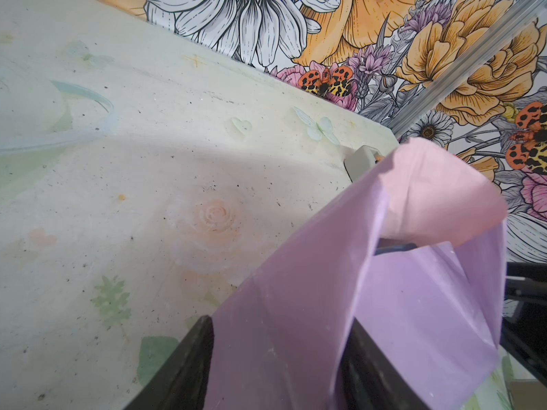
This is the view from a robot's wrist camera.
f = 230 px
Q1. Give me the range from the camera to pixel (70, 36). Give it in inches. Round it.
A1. ~11 inches

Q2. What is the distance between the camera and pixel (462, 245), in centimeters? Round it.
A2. ~14 centimeters

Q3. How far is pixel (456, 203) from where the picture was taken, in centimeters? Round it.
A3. ~13 centimeters

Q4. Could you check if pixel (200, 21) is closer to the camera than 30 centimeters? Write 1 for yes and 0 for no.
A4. 0

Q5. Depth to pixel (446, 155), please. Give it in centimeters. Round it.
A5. ~12 centimeters

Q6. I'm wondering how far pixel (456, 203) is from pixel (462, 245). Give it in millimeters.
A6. ~30 millimeters

